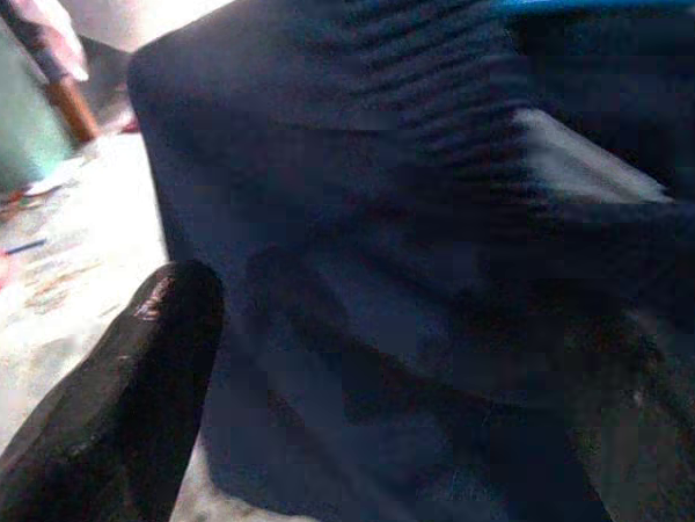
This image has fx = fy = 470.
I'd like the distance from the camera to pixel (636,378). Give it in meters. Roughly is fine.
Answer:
0.07m
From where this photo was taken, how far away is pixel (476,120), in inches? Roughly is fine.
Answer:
3in
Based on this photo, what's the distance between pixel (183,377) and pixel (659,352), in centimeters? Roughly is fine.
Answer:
7cm
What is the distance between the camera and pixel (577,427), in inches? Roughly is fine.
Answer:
3in
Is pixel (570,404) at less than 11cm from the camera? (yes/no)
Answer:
Yes
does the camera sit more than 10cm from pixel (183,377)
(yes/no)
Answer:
No
